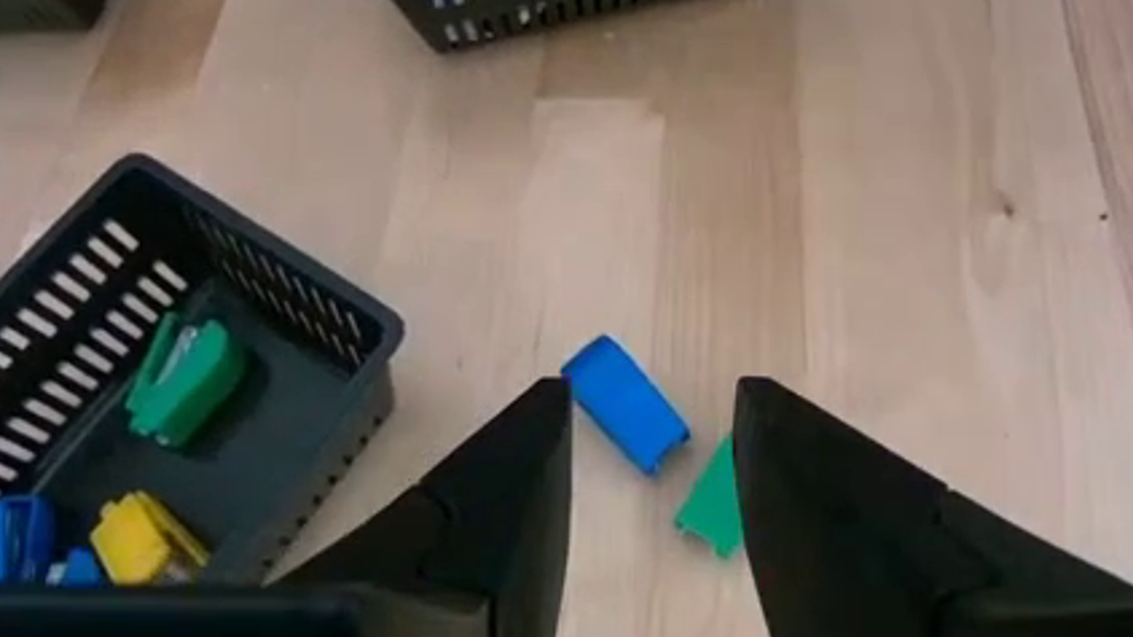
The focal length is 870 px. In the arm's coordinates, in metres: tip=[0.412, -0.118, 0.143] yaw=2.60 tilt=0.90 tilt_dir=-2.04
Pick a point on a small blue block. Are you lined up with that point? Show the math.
Small blue block: at (618, 393)
Where the gripper would land if lowered vertically: (661, 617)
Gap right in the image ≈ -0.009 m
Gap up in the image ≈ 0.055 m
Image right, in the arm's axes = (cos(yaw), sin(yaw)) = (cos(2.60), sin(2.60)) = (-0.857, 0.516)
Image up, in the arm's axes = (-sin(yaw), cos(yaw)) = (-0.516, -0.857)
Move = gap right × image right + gap up × image up = -0.009 × (-0.857, 0.516) + 0.055 × (-0.516, -0.857) = (-0.021, -0.052) m
Goal = tip + move = (0.412, -0.118) + (-0.021, -0.052) = (0.391, -0.170) m
Length of the move = √((-0.021)² + (-0.052)²) = 0.056 m
Lined up (within 0.02 m)? 0.056 ≥ 0.02, so no
